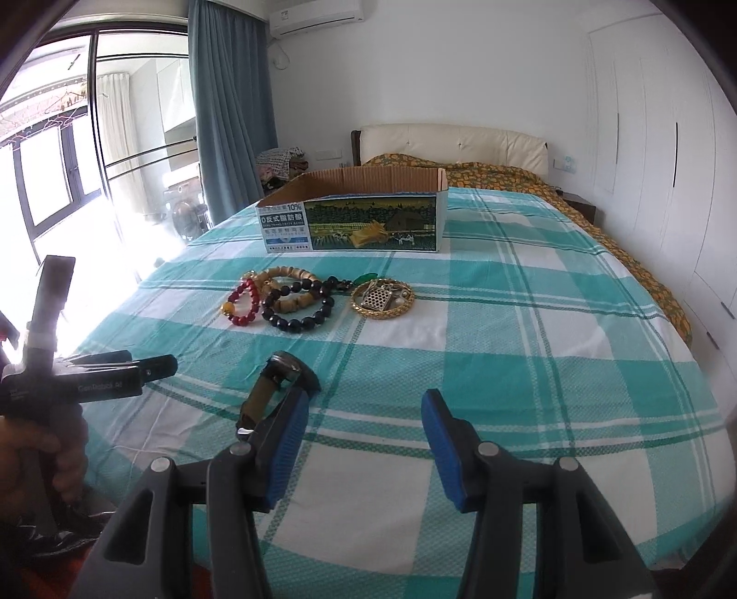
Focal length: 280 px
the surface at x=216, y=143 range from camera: 55.9 in
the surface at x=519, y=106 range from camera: 65.6 in
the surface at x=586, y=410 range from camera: 6.2 in
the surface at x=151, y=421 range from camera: 7.2 in
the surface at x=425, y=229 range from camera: 14.2 in
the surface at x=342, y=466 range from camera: 6.2 in
